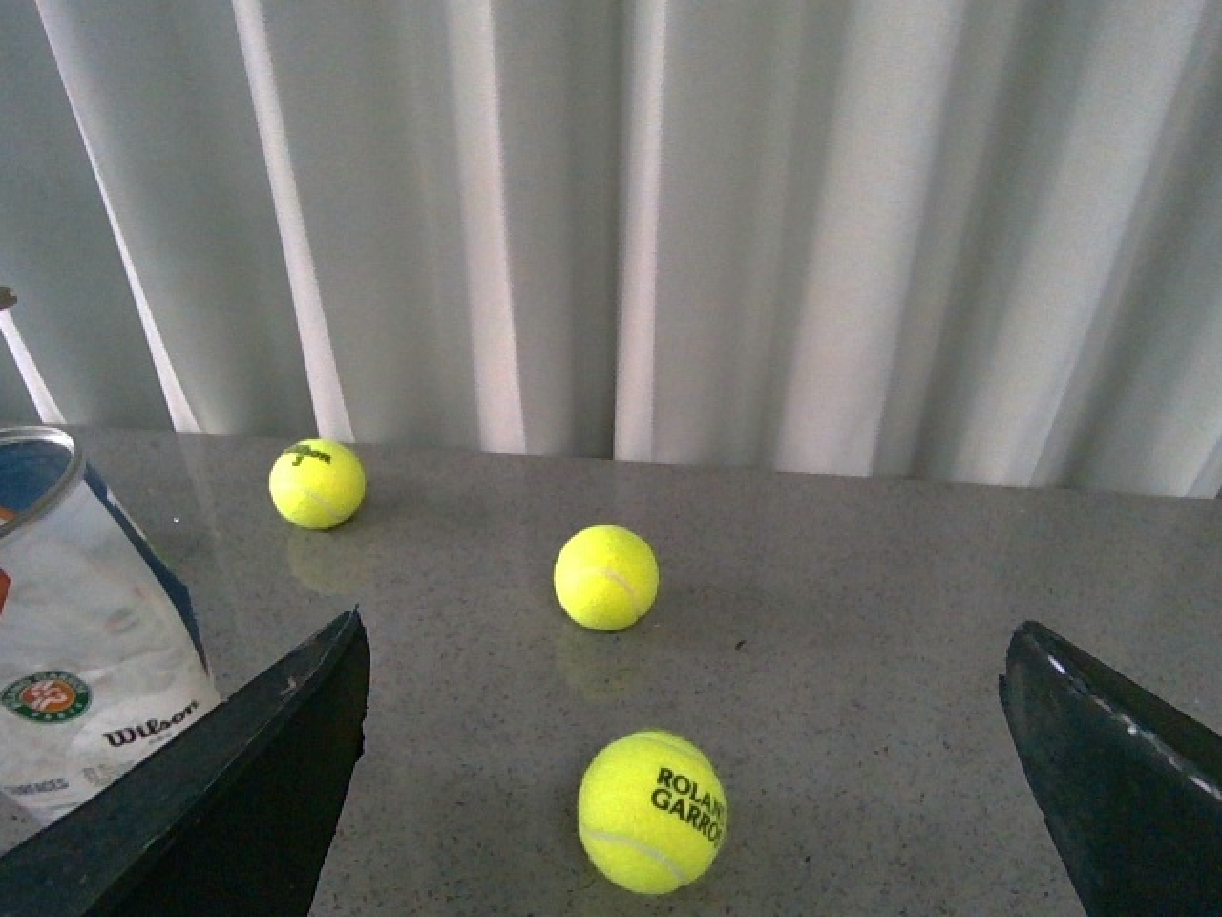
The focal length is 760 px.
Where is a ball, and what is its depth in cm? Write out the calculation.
Position in the image: (652, 797)
Edge pixels: (579, 812), (726, 812)
Size in pixels = 726 - 579 = 147 px
Physical size ≈ 6.5 cm
Distance from the camera = focal length × physical size / size in pixels = 760 × 6.5 / 147 = 33.6 cm
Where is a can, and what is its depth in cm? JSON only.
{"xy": [104, 663], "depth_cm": 27.5}
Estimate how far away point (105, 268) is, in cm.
66.6
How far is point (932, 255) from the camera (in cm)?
60.8
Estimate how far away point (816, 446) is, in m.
0.69
